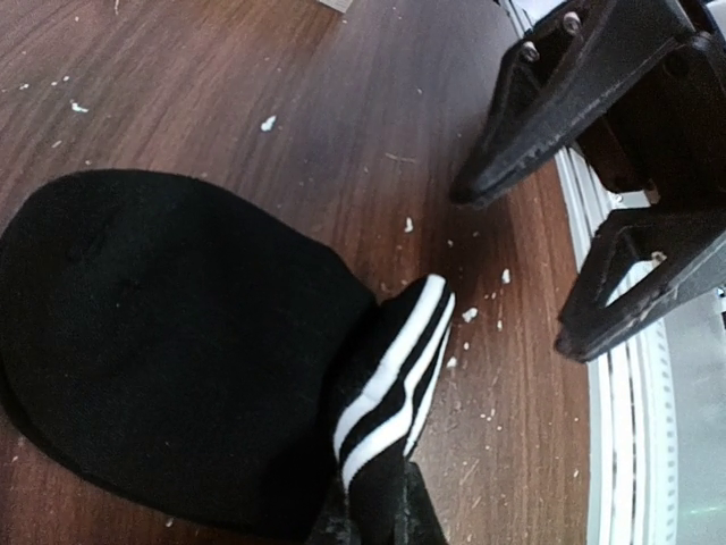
Operator: I need to know if the spot at (247, 298) is closer than 7 centimeters to the camera. (Y/N)
Robot: N
Operator: Is the spot at (526, 523) in excess of 30 centimeters from the lens? (Y/N)
Robot: N
Operator: The spot at (276, 341) vs the spot at (144, 413), which is nearer the lens?
Robot: The spot at (144, 413)
Operator: Identify whichever of the spot at (582, 529) and the spot at (515, 126) lies farther from the camera.
Robot: The spot at (582, 529)
